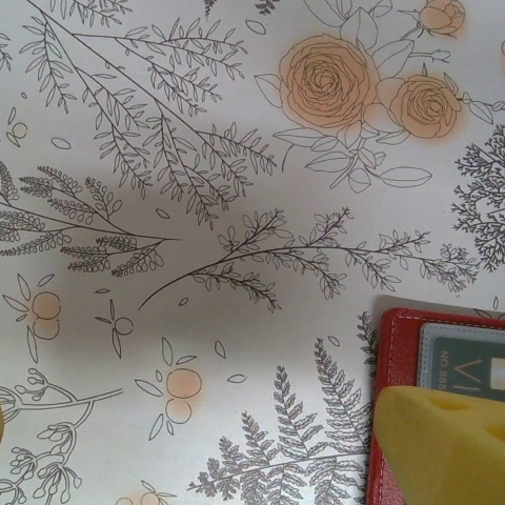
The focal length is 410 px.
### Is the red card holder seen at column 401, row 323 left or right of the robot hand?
Right.

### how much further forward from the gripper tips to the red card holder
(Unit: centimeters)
5.4 cm.

